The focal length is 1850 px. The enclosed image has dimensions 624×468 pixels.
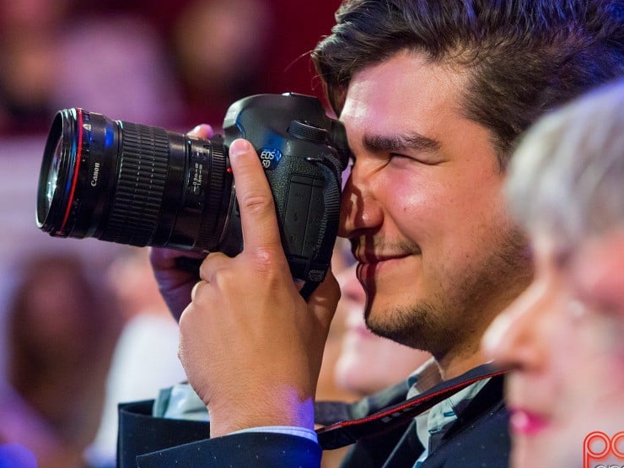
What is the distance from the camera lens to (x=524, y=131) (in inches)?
85.2

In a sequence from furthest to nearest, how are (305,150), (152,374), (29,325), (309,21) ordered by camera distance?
(309,21), (29,325), (152,374), (305,150)

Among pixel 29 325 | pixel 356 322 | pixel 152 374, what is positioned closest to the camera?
pixel 356 322

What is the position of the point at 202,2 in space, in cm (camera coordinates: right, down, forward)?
(-42, -89, 710)

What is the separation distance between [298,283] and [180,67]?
187 inches

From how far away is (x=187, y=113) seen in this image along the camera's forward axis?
6.20 m

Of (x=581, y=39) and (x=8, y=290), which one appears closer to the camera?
(x=581, y=39)

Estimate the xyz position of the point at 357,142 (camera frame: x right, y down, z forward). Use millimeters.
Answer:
(57, -113, 2298)

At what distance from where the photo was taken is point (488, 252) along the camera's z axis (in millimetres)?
2154

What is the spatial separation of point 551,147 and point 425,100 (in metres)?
1.12

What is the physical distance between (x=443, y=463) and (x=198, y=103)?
4.93 m

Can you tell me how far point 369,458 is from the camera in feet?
8.19

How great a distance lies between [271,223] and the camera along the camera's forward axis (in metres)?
2.05

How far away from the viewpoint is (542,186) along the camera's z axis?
1054mm

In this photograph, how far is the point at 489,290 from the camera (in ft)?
7.17

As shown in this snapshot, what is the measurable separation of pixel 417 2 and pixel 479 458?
29.2 inches

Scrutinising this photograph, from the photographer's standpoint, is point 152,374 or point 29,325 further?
point 29,325

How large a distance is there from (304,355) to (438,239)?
262mm

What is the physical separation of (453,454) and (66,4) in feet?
17.6

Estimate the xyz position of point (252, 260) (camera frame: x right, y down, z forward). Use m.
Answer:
(-0.07, 0.03, 2.03)

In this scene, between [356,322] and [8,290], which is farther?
[8,290]

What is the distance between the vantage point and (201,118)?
6.16 meters

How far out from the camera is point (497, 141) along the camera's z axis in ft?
7.12
